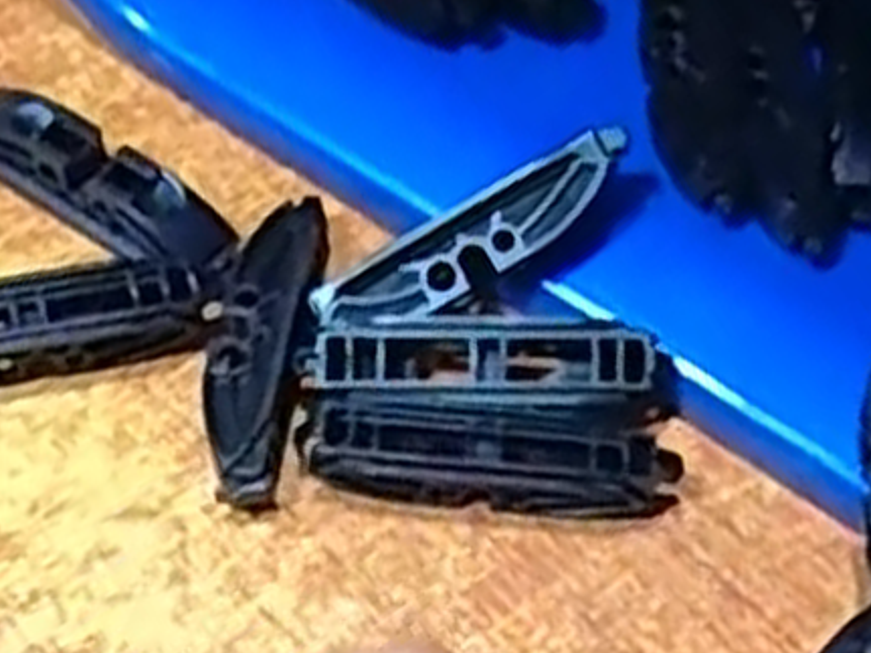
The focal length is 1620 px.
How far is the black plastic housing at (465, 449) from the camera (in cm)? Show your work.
Edge pixels: (295, 437), (682, 476)
Actual size ≈ 8.6 cm
Size in the image = √((682 - 295)² + (476 - 437)²) = 389 px
Depth = focal length × actual size / size in the image = 1620 × 8.6 / 389 = 35.8 cm
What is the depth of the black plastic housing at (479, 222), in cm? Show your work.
Edge pixels: (323, 322), (628, 134)
Actual size ≈ 8.1 cm
Size in the image = √((628 - 323)² + (322 - 134)²) = 358 px
Depth = focal length × actual size / size in the image = 1620 × 8.1 / 358 = 36.7 cm
